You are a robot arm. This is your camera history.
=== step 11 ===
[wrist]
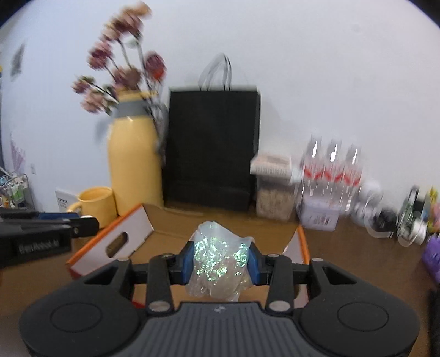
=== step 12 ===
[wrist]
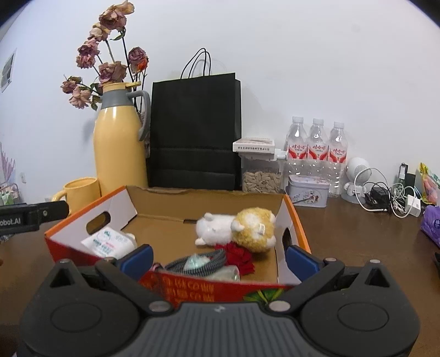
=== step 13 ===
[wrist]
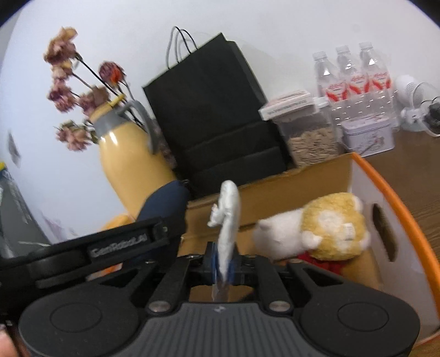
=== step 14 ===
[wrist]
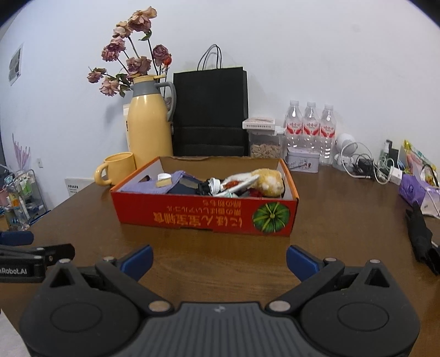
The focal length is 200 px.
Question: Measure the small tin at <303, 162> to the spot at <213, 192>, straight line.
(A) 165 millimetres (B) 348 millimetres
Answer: (B) 348 millimetres

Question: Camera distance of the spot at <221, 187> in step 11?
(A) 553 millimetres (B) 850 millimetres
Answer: (A) 553 millimetres

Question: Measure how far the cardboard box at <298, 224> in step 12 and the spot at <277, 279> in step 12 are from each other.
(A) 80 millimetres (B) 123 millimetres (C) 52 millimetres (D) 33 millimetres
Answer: (A) 80 millimetres

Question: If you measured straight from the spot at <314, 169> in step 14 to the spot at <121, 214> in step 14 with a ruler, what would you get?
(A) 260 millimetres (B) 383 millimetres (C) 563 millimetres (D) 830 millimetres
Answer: (C) 563 millimetres

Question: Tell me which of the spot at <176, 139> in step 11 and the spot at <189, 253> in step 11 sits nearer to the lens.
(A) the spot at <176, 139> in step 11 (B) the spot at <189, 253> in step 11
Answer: (B) the spot at <189, 253> in step 11

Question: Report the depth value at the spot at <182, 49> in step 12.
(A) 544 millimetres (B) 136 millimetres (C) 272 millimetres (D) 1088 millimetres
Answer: (A) 544 millimetres

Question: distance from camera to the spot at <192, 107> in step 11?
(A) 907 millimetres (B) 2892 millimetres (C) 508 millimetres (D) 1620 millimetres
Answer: (C) 508 millimetres

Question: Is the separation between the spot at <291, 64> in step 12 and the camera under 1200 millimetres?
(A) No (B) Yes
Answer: (B) Yes

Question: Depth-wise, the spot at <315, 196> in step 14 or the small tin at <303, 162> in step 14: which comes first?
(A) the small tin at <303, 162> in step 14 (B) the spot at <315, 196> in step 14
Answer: (B) the spot at <315, 196> in step 14

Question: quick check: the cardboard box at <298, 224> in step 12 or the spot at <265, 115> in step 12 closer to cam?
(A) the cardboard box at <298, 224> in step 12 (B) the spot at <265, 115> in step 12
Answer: (A) the cardboard box at <298, 224> in step 12

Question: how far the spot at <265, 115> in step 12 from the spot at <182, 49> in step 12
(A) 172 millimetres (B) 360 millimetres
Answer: (B) 360 millimetres

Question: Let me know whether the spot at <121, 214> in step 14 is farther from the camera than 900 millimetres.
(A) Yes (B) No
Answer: (B) No

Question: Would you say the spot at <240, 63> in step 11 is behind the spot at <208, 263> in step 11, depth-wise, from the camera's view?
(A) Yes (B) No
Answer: (A) Yes

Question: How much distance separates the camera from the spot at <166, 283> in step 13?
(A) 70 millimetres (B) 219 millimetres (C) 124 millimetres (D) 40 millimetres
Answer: (A) 70 millimetres

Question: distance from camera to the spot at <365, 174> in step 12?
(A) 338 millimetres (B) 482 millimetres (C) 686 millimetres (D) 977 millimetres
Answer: (B) 482 millimetres

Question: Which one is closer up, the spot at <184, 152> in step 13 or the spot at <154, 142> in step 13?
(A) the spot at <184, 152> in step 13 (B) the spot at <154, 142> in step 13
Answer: (B) the spot at <154, 142> in step 13

